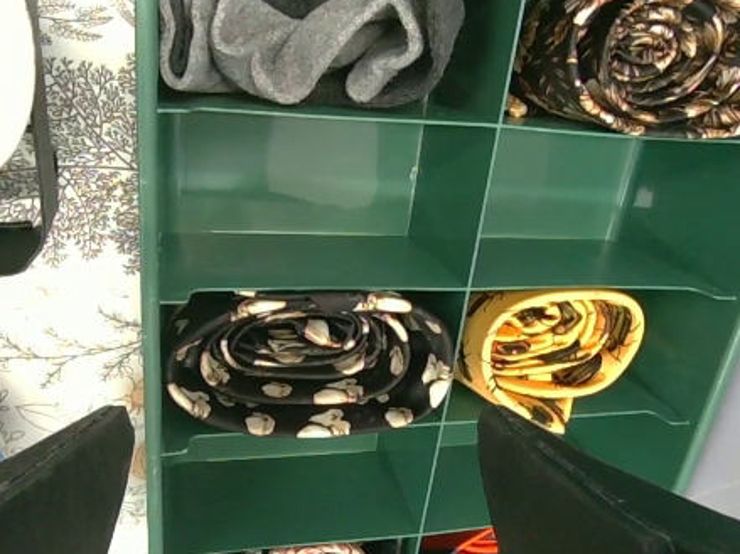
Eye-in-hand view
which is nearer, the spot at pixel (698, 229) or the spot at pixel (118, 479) The spot at pixel (118, 479)
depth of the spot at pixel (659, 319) ~31.4 centimeters
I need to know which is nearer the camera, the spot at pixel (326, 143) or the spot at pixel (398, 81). The spot at pixel (398, 81)
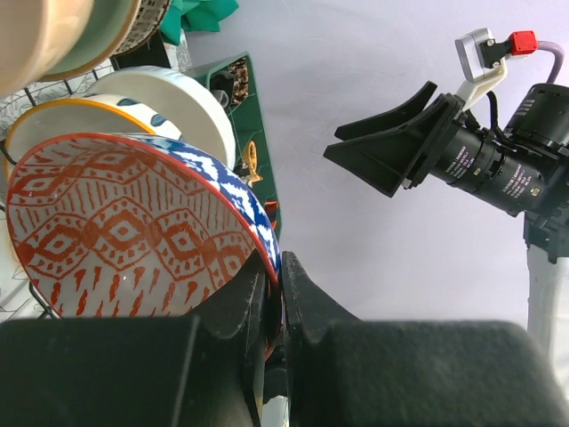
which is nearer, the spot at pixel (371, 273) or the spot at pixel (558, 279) The spot at pixel (558, 279)
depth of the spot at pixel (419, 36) ~50.1 centimeters
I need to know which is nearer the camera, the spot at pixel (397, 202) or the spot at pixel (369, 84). The spot at pixel (369, 84)
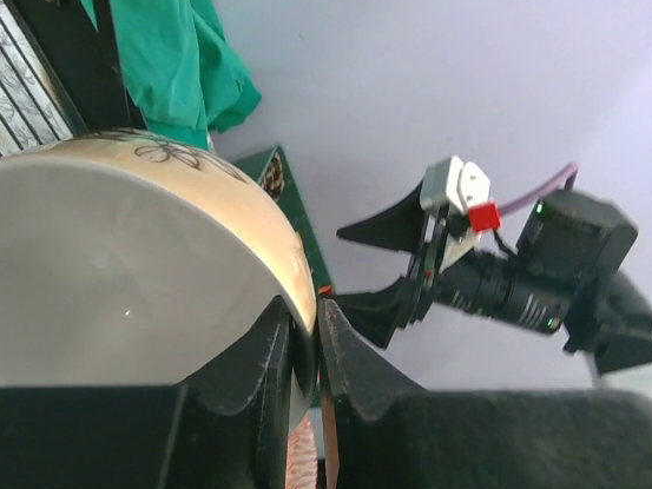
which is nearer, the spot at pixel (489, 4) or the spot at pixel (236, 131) The spot at pixel (489, 4)
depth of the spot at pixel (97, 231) ~14.2 centimeters
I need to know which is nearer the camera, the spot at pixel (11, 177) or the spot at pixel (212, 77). The spot at pixel (11, 177)
